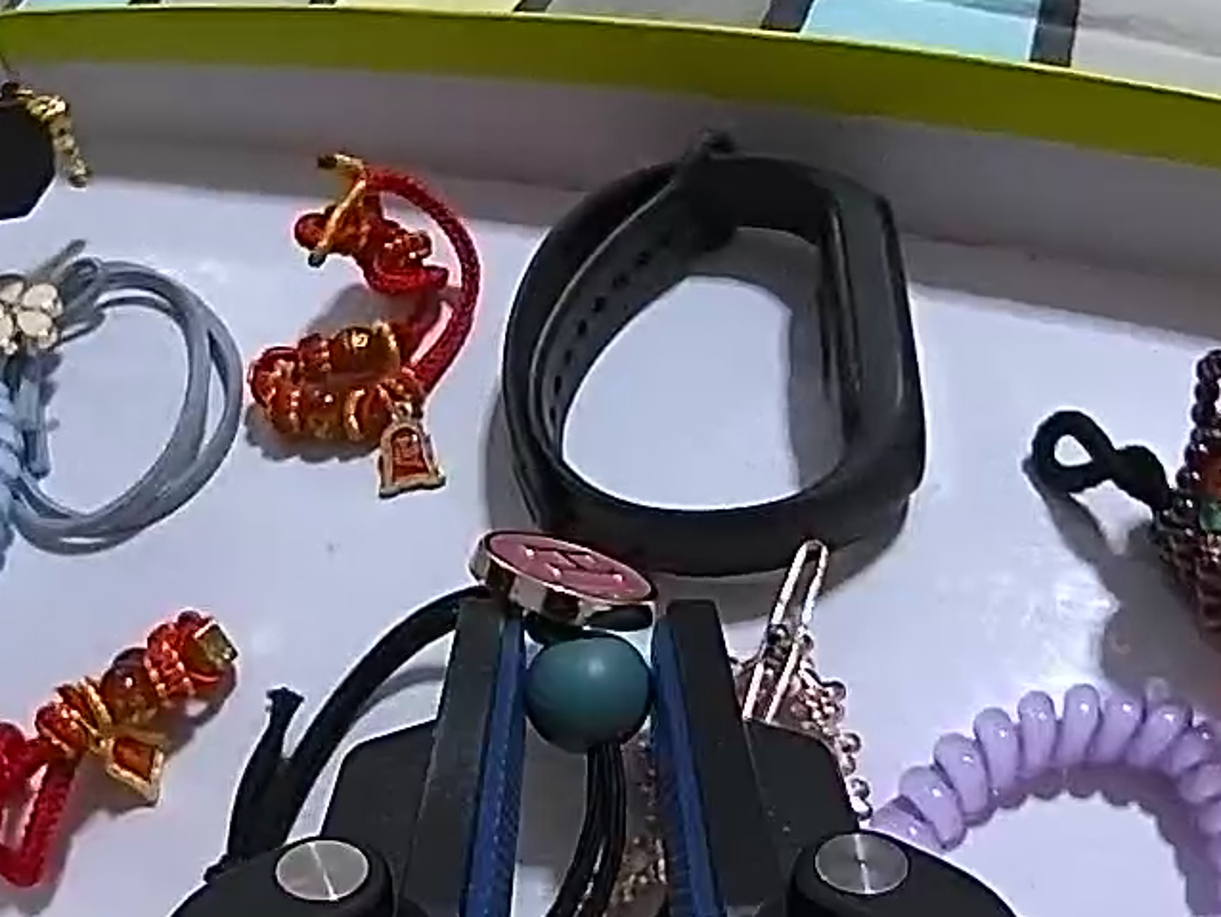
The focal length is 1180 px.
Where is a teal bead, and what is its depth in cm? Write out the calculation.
Position in the image: (588, 688)
Edges: (586, 634), (586, 751)
Size in the image = 751 - 634 = 117 px
True size ≈ 1.2 cm
Distance = focal length * true size / size in the image = 1180 * 1.2 / 117 = 12.1 cm
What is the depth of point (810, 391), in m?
0.161
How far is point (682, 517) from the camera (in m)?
0.137
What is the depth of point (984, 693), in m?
0.129
